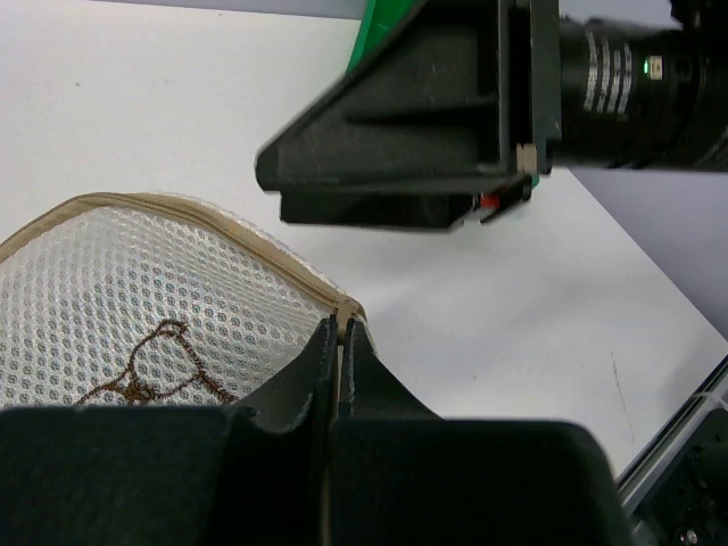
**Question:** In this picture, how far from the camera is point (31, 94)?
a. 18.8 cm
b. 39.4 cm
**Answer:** b

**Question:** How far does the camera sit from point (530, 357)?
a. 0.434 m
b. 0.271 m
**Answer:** a

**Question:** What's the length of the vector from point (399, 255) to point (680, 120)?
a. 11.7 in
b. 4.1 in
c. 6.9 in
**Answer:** a

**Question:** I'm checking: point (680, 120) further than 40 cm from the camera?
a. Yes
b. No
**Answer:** b

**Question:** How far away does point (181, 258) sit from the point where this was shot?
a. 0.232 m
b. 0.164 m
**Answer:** b

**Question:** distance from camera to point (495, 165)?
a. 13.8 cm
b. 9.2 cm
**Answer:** a

